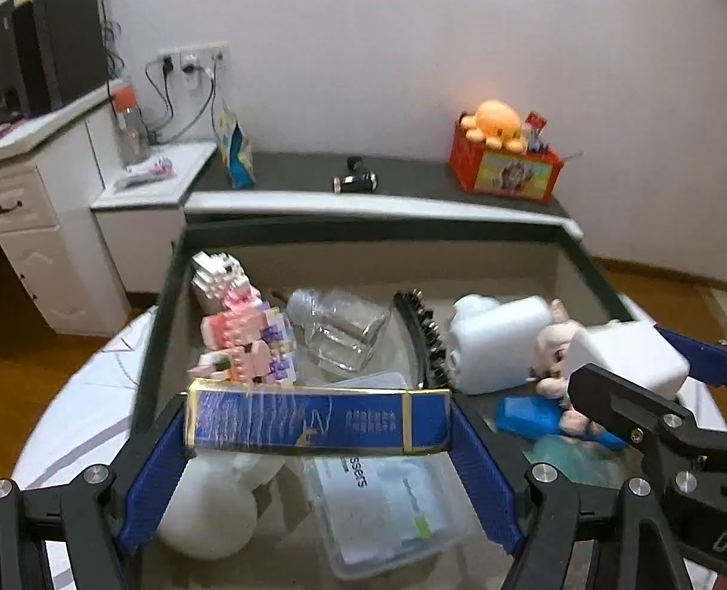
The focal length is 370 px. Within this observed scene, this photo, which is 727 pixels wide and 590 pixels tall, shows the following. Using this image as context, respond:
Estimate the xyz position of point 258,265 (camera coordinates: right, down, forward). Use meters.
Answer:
(-0.067, -0.019, 0.228)

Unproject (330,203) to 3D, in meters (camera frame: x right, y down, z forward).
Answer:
(-0.082, -0.234, 0.916)

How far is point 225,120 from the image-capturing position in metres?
0.891

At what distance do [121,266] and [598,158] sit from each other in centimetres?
179.2

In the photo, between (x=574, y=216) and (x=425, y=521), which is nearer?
(x=425, y=521)

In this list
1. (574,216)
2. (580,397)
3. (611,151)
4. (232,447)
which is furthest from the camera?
(574,216)

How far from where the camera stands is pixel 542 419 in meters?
0.176

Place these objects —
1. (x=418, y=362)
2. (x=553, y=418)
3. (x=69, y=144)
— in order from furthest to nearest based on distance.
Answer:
(x=69, y=144)
(x=418, y=362)
(x=553, y=418)

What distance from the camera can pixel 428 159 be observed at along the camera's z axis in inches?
47.34

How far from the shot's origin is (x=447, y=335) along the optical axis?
0.774 feet

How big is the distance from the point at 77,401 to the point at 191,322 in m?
0.093

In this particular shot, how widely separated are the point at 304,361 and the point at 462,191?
3.204 ft

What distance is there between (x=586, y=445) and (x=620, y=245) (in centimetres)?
181.3

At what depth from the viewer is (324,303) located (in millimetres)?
210

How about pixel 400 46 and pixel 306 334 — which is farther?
pixel 400 46

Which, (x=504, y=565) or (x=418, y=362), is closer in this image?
(x=504, y=565)

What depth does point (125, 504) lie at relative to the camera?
55mm

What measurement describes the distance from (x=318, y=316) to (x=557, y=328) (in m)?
0.139

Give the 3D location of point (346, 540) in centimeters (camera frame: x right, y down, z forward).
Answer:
(-0.4, 9.2, 11.6)

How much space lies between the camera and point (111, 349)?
0.199 metres

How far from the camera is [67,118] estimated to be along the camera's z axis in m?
0.629

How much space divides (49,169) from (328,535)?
3.201 ft

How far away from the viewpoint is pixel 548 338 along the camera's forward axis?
0.193 metres
